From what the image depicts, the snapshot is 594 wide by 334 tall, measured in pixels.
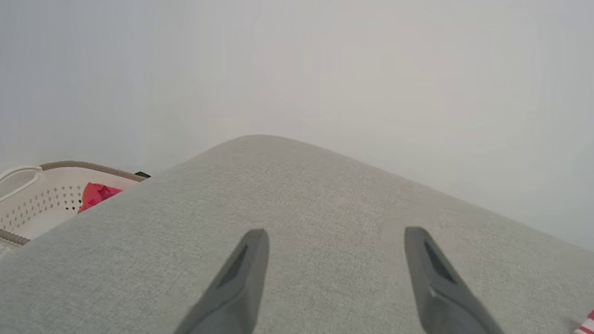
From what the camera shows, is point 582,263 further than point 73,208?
No

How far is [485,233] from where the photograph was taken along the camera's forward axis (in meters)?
0.357

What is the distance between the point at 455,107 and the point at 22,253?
2.017ft

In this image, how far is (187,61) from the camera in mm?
778

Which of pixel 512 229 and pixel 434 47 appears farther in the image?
pixel 434 47

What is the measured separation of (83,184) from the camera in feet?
2.528

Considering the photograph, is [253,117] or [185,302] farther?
[253,117]

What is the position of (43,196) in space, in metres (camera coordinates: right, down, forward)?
(-0.489, 0.059, 0.713)

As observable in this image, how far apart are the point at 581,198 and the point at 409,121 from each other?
1.170 ft

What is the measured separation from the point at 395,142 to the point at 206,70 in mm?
428

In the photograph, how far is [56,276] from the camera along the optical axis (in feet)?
0.837

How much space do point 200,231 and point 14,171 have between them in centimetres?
52.9

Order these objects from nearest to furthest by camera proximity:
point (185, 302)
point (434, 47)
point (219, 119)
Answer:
1. point (185, 302)
2. point (434, 47)
3. point (219, 119)

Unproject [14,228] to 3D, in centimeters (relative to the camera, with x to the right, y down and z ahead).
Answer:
(-49.4, 10.9, 64.3)

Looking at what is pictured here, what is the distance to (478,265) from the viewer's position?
1.009 feet

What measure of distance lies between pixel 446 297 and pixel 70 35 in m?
0.767

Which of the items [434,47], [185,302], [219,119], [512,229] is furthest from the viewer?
[219,119]

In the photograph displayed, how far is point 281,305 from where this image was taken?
25.2cm

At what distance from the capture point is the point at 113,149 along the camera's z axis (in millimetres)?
868

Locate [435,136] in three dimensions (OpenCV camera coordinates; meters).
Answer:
(0.264, -0.059, 0.632)

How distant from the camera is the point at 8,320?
0.740 feet

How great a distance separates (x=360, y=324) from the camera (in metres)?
0.245

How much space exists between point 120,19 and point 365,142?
21.57 inches
